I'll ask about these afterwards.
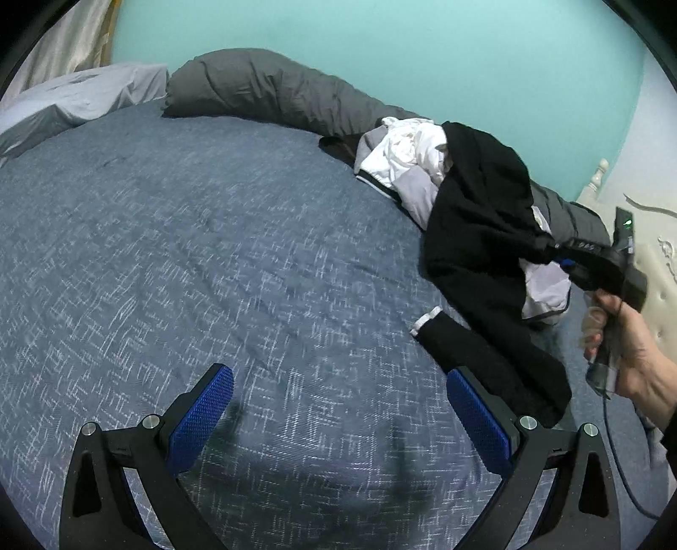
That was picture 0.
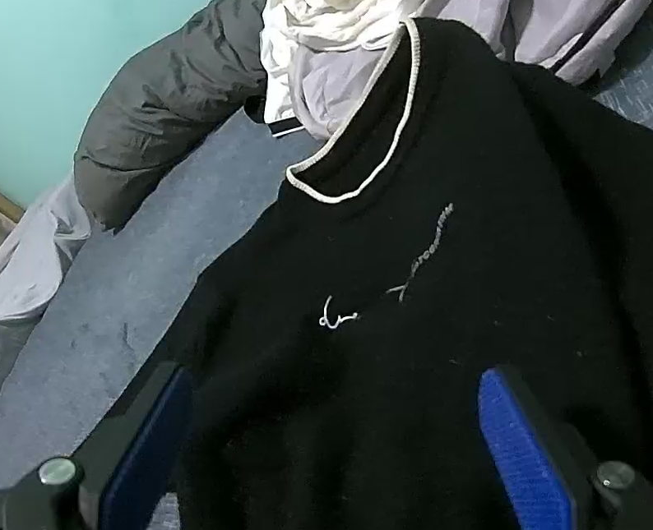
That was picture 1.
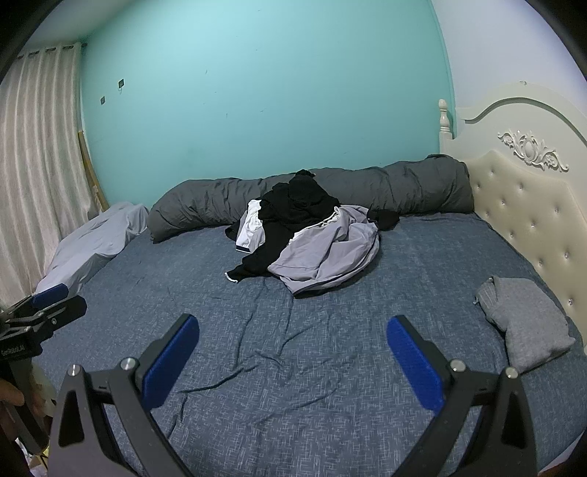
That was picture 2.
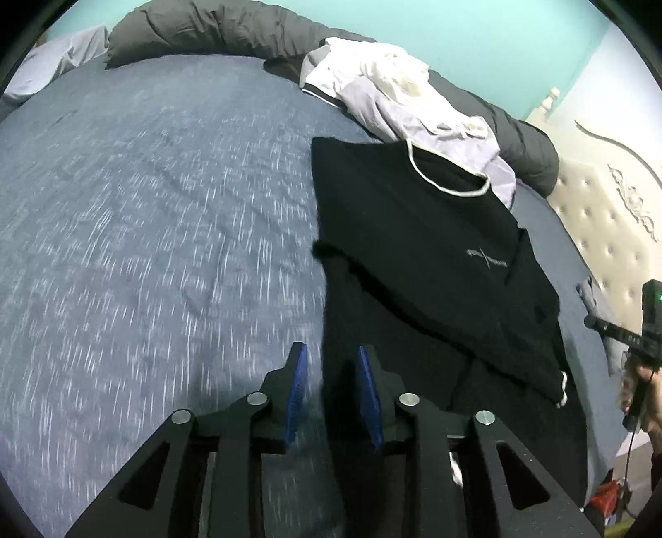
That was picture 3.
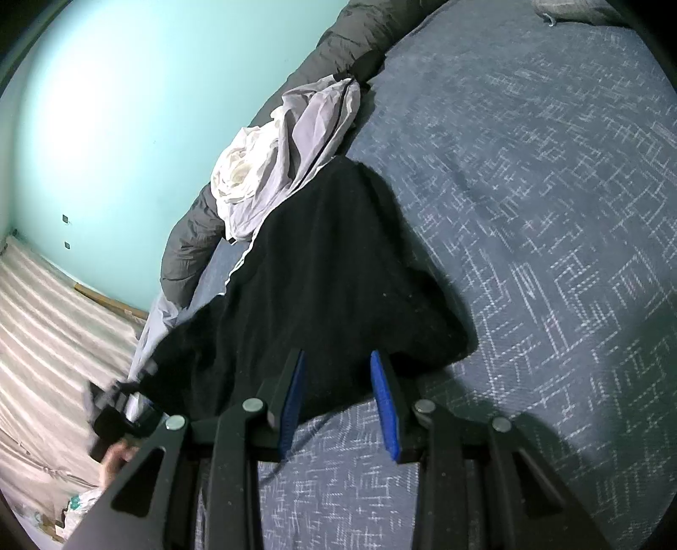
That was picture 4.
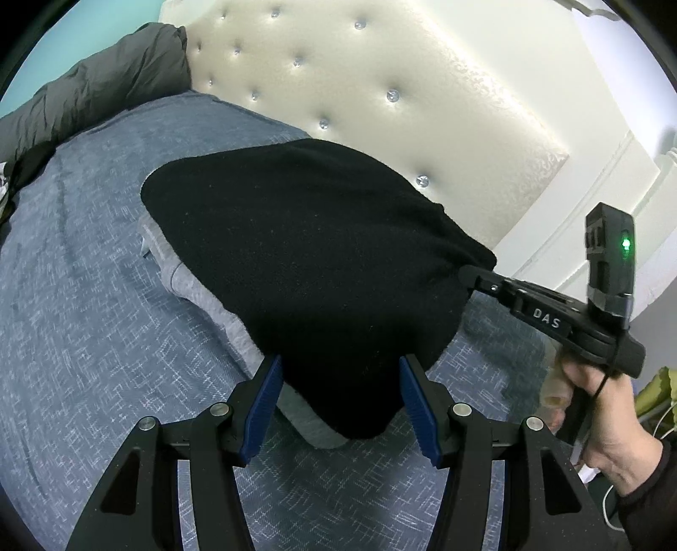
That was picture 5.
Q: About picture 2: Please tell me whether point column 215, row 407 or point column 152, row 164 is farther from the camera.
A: Point column 152, row 164 lies farther out.
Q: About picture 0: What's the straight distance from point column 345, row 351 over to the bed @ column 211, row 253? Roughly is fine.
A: Somewhere around 147 mm.
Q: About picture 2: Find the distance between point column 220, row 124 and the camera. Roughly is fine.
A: About 1204 mm.
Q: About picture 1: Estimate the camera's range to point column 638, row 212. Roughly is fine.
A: I'd say 190 mm.
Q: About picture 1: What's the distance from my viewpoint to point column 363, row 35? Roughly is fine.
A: 481 mm.
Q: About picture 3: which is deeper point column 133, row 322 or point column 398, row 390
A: Point column 133, row 322 is the more distant one.
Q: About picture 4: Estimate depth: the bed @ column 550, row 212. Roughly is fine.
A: About 96 mm from the camera.
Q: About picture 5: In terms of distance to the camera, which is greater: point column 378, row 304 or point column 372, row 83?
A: Farther: point column 372, row 83
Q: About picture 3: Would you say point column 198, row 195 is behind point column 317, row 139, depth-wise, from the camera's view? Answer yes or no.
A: No
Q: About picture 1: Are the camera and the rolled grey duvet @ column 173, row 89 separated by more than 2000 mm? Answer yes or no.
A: No
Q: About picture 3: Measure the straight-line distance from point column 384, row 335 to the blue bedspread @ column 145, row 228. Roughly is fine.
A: approx 196 mm
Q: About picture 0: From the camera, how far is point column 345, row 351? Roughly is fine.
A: Maybe 200 mm.
